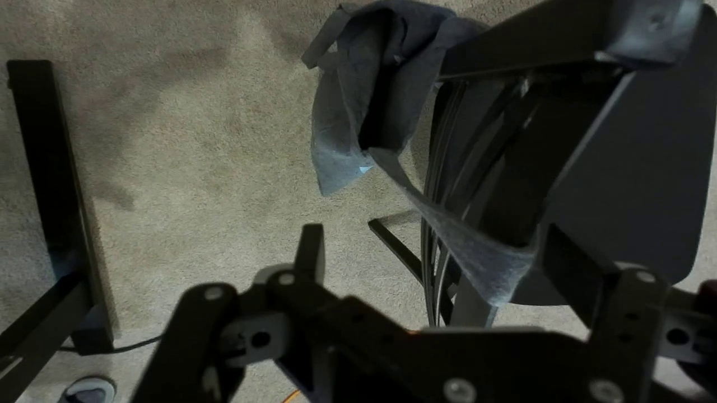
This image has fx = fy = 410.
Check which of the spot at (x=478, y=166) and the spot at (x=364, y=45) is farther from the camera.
The spot at (x=364, y=45).
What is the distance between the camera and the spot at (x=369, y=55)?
0.512 m.
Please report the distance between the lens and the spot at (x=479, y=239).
0.162 m.
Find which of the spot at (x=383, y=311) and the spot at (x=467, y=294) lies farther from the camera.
The spot at (x=383, y=311).
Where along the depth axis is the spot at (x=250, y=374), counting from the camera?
1.165 m.
